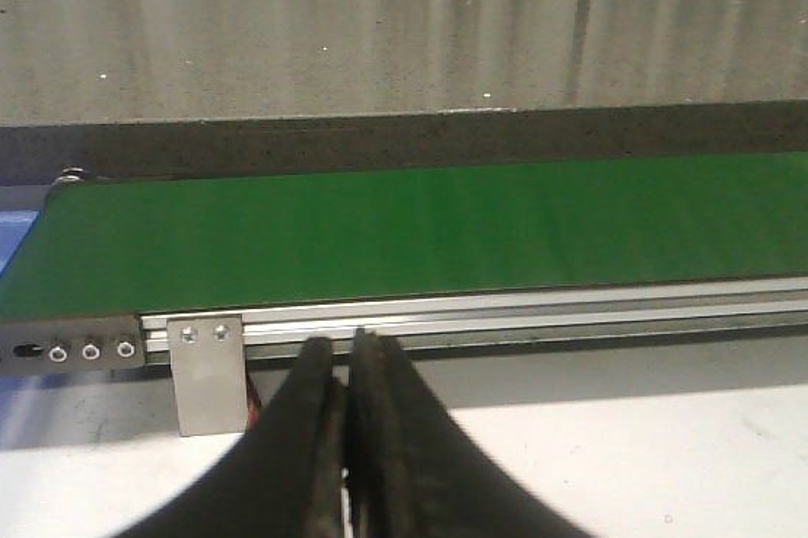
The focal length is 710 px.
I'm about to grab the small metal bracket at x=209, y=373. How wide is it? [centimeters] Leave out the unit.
3.4

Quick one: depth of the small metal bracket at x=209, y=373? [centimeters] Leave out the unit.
33.8

